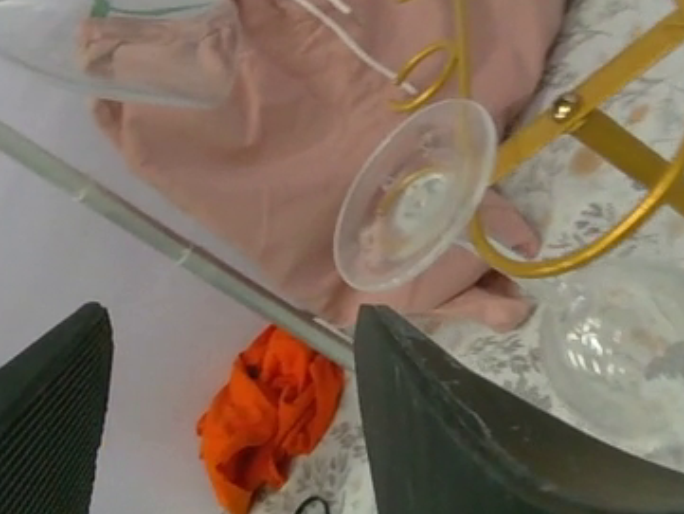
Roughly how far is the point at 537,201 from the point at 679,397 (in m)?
0.486

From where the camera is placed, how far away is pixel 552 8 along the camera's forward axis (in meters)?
0.856

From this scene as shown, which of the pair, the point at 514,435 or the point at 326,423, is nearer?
the point at 514,435

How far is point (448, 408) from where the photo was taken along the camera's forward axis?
95mm

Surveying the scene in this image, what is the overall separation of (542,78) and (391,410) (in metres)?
0.803

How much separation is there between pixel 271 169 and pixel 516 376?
0.856 ft

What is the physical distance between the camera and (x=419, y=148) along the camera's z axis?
0.274 metres

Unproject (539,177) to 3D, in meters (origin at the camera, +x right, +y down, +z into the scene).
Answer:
(0.182, -0.076, 0.797)

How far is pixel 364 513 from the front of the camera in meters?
0.754

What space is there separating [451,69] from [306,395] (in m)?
0.360

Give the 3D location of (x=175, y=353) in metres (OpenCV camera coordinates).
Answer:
(-0.186, 0.106, 0.897)

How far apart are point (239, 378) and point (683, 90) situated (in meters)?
0.516

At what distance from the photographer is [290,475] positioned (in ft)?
2.886

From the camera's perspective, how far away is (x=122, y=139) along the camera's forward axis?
2.038 ft

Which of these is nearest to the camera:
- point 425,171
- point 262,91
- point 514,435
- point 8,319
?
point 514,435

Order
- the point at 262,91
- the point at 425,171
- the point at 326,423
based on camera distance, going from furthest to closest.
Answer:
the point at 326,423 > the point at 262,91 > the point at 425,171

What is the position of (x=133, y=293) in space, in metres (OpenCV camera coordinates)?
(-0.226, 0.039, 0.867)

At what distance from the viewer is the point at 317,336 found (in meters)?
0.740

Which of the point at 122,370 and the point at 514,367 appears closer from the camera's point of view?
the point at 514,367

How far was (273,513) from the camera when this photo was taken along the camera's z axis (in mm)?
873

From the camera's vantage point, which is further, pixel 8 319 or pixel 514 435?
pixel 8 319

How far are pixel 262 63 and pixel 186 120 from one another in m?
0.091

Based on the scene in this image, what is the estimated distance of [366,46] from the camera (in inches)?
29.41
